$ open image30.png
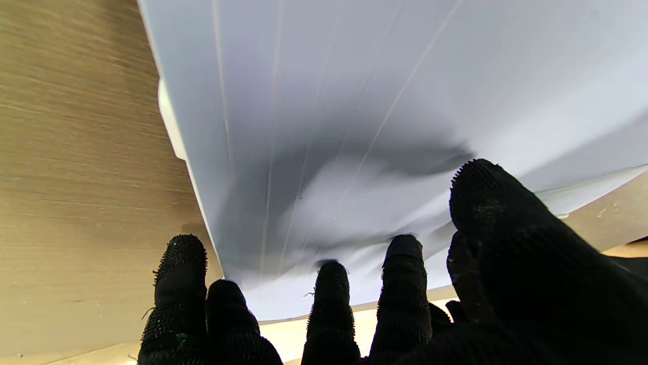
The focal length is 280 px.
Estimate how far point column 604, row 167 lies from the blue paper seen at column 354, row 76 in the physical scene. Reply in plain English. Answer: Best guess: 0.158m.
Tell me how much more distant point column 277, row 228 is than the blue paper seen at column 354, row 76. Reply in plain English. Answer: It's 0.050m farther away.
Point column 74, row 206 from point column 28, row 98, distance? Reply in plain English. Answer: Close to 0.056m.
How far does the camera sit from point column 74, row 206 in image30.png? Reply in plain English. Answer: Roughly 0.111m from the viewpoint.
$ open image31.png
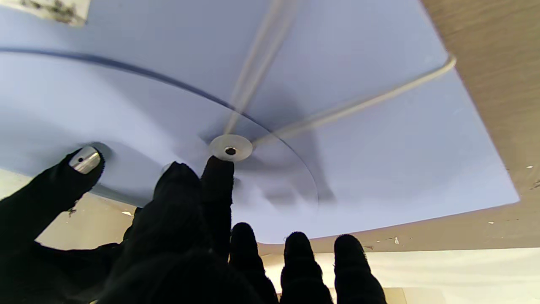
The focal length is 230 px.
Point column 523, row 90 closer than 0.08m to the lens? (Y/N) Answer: N
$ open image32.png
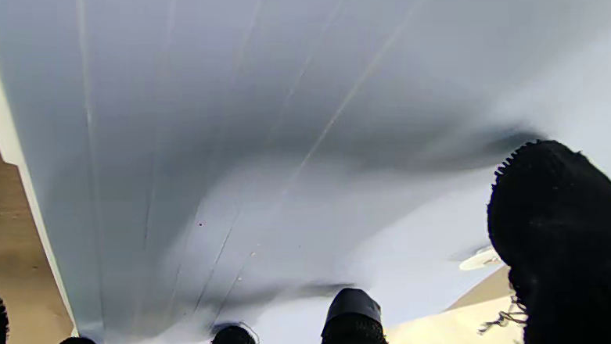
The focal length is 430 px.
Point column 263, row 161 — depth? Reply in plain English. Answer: That's 0.090m.
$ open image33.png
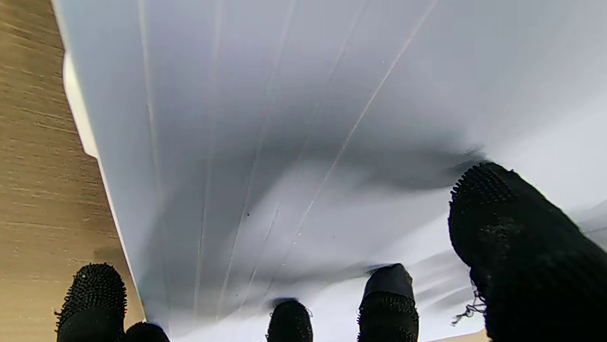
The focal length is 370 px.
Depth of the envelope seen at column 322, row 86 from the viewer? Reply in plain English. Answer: Looks like 0.076m.
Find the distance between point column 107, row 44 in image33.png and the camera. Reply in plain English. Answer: 0.061m, roughly.
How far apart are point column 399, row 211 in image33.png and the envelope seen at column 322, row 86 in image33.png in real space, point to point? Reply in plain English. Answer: That's roughly 0.057m.
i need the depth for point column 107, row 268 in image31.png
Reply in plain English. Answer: About 0.146m.
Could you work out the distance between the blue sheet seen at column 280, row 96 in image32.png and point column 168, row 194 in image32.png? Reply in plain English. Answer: Roughly 0.034m.
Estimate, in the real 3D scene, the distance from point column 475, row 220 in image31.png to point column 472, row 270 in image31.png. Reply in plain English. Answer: The distance is about 0.154m.
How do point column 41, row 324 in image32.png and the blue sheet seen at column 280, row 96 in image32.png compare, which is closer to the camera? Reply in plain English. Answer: Closer: the blue sheet seen at column 280, row 96 in image32.png
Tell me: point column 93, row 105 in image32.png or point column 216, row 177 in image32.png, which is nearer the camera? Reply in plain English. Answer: Point column 93, row 105 in image32.png is nearer the lens.
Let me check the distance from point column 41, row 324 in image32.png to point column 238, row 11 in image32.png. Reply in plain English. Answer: That's roughly 0.195m.
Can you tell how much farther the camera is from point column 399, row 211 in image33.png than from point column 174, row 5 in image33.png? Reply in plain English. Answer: 0.058m, approximately.
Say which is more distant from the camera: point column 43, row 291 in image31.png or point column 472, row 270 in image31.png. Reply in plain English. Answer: Point column 472, row 270 in image31.png is the more distant one.
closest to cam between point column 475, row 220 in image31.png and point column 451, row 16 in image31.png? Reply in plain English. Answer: The closer one is point column 451, row 16 in image31.png.
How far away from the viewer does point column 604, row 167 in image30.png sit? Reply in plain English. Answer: 0.142m.
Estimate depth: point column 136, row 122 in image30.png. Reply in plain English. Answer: I'd say 0.085m.
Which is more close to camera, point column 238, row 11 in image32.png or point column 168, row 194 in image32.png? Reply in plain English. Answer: Point column 238, row 11 in image32.png, I think.
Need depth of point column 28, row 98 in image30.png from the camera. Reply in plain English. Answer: 0.072m or so.
